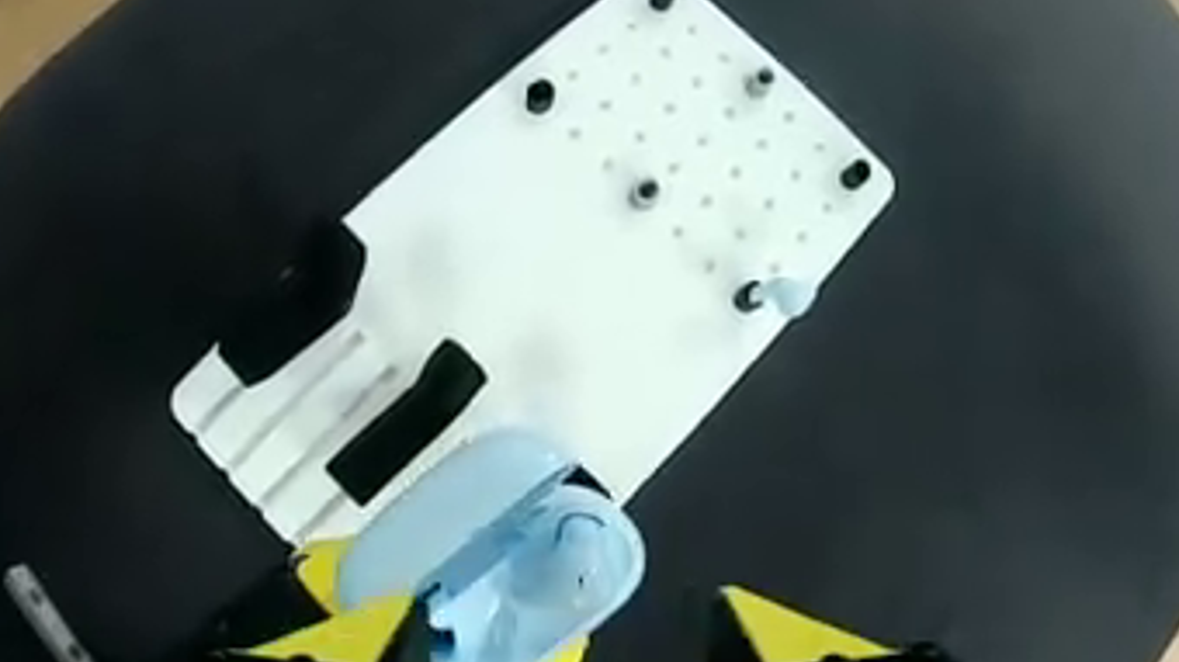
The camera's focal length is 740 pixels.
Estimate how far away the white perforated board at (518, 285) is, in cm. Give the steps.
Actual size ~ 15.9 cm
Endpoints: (398, 166), (678, 445)
Size in pixels = sqrt((678 - 398)**2 + (445 - 166)**2) = 395 px
Depth = focal length * actual size / size in pixels = 740 * 15.9 / 395 = 29.8 cm
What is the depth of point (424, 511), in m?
0.117
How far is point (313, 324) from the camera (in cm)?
25.1
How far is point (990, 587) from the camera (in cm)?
30.4
